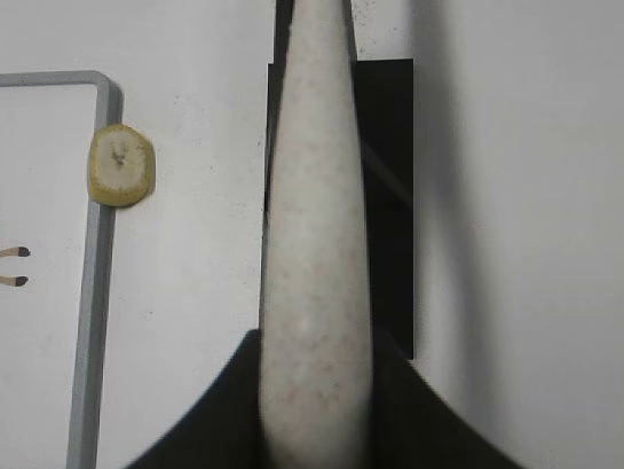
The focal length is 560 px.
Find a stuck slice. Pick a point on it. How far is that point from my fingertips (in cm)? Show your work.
Where the fingertips would meet: pixel (317, 372), depth ≈ 12.1 cm
Stuck slice: pixel (120, 154), depth ≈ 30.5 cm
Forward = object depth - fingertip depth = 30.5 - 12.1 = 18.4 cm
Right of the fingertips ≈ -10.8 cm
Down from the fingertips ≈ -7.9 cm
Distance = sqrt(forward^2 + right^2 + down^2) = sqrt(18.4^2 + (-10.8)^2 + (-7.9)^2) = 22.8 cm
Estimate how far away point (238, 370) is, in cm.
9.7
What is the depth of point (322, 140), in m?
0.094
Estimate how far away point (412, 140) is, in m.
0.295
